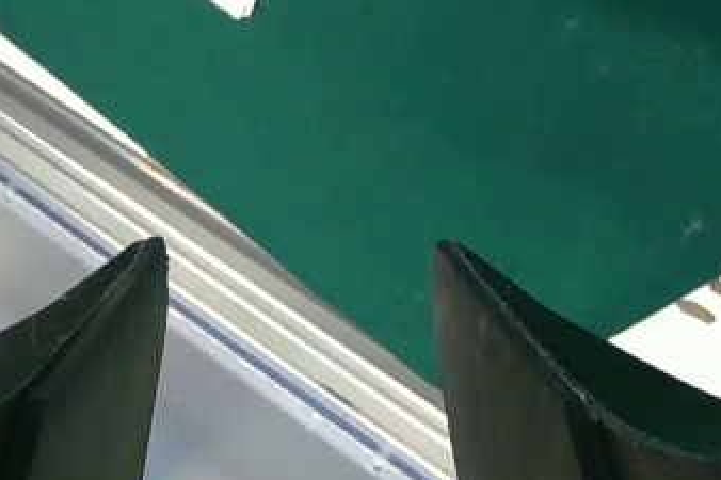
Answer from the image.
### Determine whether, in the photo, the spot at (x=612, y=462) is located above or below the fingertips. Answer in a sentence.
In the photo, the spot at (x=612, y=462) is below the fingertips.

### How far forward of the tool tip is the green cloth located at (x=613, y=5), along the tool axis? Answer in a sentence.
Projected onto the approach axis, the distance from the fingertips to the green cloth located at (x=613, y=5) comes to 4.9 centimetres.

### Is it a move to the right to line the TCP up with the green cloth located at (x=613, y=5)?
yes

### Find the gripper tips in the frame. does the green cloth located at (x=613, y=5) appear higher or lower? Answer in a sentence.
In the frame, the green cloth located at (x=613, y=5) appears higher than the gripper tips.

